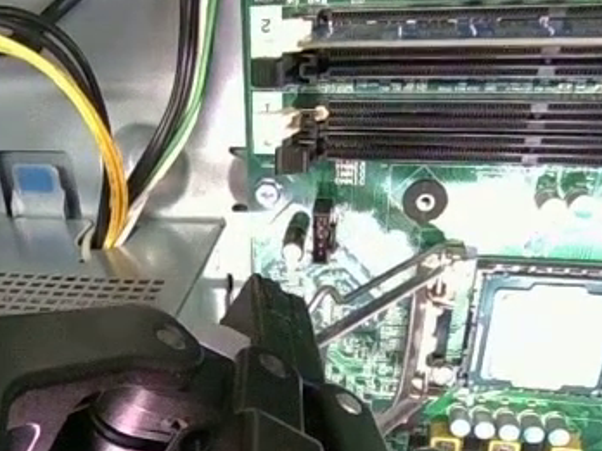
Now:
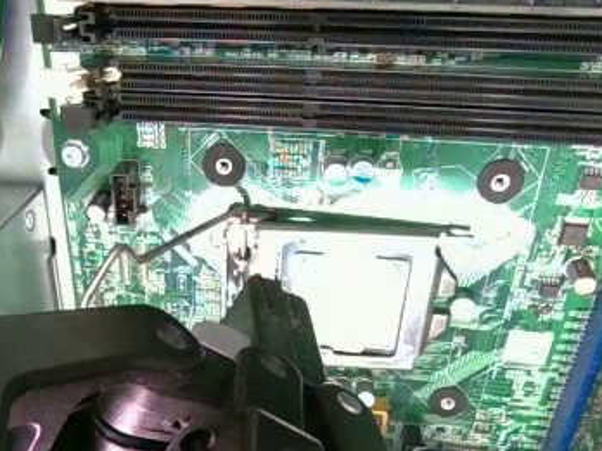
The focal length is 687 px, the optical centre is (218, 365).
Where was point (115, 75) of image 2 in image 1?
[322, 113]
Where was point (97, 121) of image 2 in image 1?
[311, 162]
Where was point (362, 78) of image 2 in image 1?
[590, 110]
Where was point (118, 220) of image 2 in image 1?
[314, 259]
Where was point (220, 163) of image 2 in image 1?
[422, 199]
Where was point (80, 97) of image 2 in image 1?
[291, 138]
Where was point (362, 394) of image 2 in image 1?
[555, 431]
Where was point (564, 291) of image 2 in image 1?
out of view
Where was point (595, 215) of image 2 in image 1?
out of view
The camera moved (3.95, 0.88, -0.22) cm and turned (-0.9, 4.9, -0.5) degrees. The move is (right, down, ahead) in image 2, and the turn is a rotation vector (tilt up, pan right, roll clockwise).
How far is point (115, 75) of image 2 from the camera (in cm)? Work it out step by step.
Match in image 1: (322, 113)
Lens distortion: small
Without the rotation = (322, 113) rotated by (0.9, -4.9, 0.5) degrees = (265, 104)
Shift in x = 265 - 115 = 150 px
Pixels from centre = 265 - 218 = 47 px
Depth = (focal length * move right - pixels from centre * move ahead) / shift = (687 * 3.95 - 47 * (-0.22)) / 150 = (2713.65 - (-10.34)) / 150 = 2723.99 / 150 = 18.2 cm
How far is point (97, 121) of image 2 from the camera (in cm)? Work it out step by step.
Match in image 1: (311, 162)
Lens distortion: small
Without the rotation = (311, 162) rotated by (0.9, -4.9, 0.5) degrees = (254, 152)
Shift in x = 254 - 97 = 157 px
Pixels from centre = 254 - 218 = 36 px
Depth = (focal length * move right - pixels from centre * move ahead) / shift = (687 * 3.95 - 36 * (-0.22)) / 157 = (2713.65 - (-7.92)) / 157 = 2721.57 / 157 = 17.3 cm
